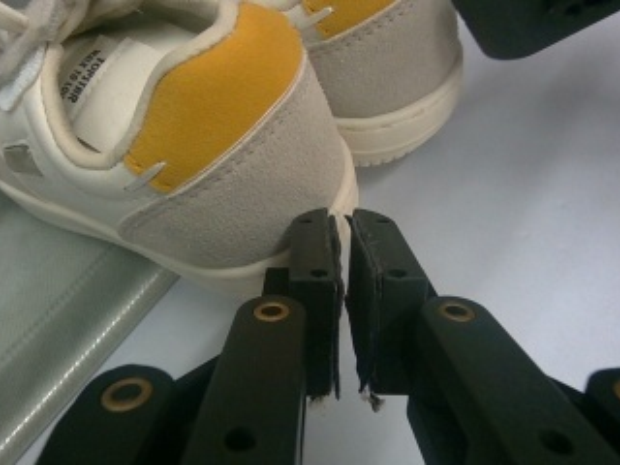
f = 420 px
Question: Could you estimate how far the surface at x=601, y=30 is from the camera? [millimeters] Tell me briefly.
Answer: The surface at x=601, y=30 is at a depth of 188 millimeters.

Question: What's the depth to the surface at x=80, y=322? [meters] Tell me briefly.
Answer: The surface at x=80, y=322 is at a depth of 0.139 meters.

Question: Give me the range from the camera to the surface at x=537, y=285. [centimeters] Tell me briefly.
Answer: From the lens, the surface at x=537, y=285 is about 13.7 centimeters away.

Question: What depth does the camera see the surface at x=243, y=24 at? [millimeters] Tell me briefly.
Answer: The camera sees the surface at x=243, y=24 at a depth of 95 millimeters.

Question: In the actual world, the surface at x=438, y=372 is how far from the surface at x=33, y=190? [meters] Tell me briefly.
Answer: Straight-line distance, the surface at x=438, y=372 to the surface at x=33, y=190: 0.129 meters.

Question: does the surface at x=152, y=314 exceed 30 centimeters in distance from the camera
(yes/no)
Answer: No.

